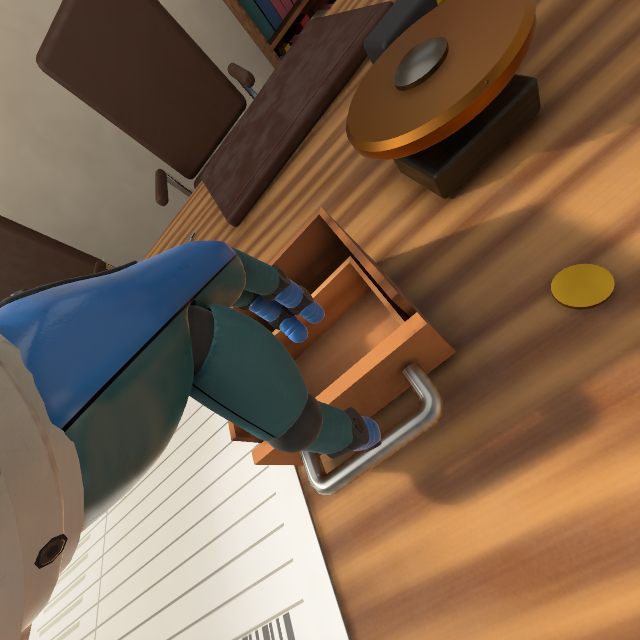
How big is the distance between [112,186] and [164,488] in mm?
2680

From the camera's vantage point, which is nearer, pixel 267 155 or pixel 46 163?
pixel 267 155

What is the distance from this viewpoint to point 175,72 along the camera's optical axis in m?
1.375

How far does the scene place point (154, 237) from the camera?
270.7 cm

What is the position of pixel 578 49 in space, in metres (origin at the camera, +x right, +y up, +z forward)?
(0.262, 0.274, 0.300)

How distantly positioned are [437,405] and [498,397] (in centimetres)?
6.6

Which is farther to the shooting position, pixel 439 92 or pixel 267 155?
pixel 267 155

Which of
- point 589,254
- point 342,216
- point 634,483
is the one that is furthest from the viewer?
point 342,216

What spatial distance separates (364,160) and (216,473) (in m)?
0.501

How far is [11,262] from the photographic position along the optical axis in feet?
5.223

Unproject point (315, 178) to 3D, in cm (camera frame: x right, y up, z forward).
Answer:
(-0.8, 25.0, 52.2)

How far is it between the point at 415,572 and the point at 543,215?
1.034 ft

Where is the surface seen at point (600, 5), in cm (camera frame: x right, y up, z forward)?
(28.6, 32.1, 30.2)

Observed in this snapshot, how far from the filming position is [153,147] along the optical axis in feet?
5.024

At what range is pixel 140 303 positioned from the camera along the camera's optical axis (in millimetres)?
68

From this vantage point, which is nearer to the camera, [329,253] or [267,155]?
[329,253]

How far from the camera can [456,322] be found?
27.7 centimetres

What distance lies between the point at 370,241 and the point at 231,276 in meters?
0.302

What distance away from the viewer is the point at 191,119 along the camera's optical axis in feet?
4.960

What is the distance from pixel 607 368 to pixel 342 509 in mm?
241

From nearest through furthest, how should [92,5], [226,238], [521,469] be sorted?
[521,469] < [226,238] < [92,5]

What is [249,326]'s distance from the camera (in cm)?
8.8

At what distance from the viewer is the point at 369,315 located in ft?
1.041
